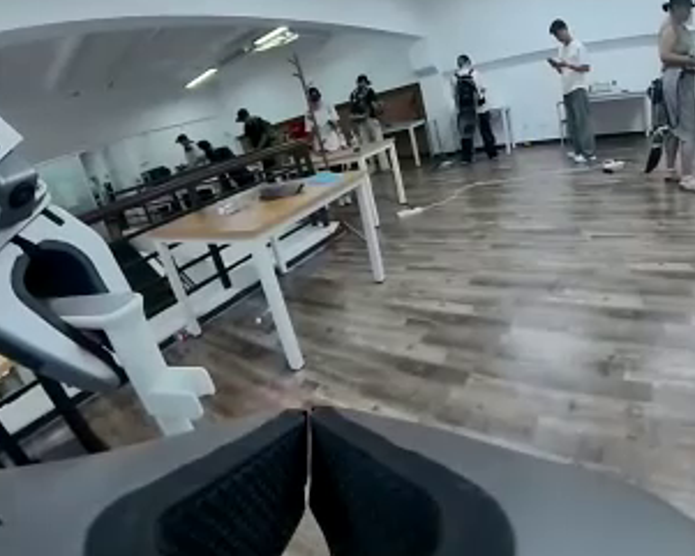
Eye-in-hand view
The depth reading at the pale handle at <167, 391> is 0.6 ft.
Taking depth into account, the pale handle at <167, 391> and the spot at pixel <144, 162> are 19.9 ft apart.
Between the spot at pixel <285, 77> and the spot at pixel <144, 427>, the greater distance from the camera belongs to the spot at pixel <285, 77>.
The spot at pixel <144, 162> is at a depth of 16.2 ft.
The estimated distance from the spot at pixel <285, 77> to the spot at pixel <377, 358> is 19.0 ft.
